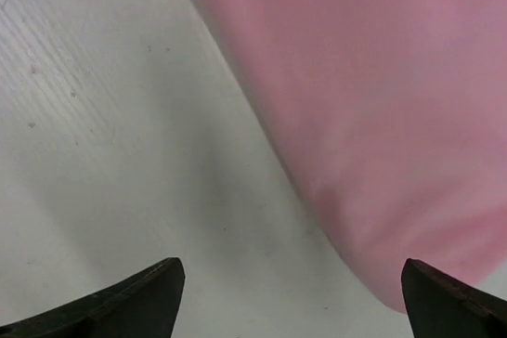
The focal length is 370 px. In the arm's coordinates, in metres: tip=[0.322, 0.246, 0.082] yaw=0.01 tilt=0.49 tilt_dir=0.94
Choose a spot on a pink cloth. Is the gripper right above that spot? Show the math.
Pink cloth: pixel (425, 114)
Going straight down, the gripper lands at: (251, 190)
Gap right in the image ≈ 0.106 m
Gap up in the image ≈ 0.039 m
Image right, in the arm's axes = (cos(yaw), sin(yaw)) = (cos(0.01), sin(0.01)) = (1.000, 0.010)
Image up, in the arm's axes = (-sin(yaw), cos(yaw)) = (-0.010, 1.000)
Move = gap right * image right + gap up * image up = 0.106 * (1.000, 0.010) + 0.039 * (-0.010, 1.000) = (0.106, 0.040) m
New position = tip + move = (0.322, 0.246) + (0.106, 0.040) = (0.428, 0.286) m
Distance to move = sqrt(0.106^2 + 0.040^2) = 0.113 m
Lined up (within 0.02 m)? 0.113 >= 0.02, so no
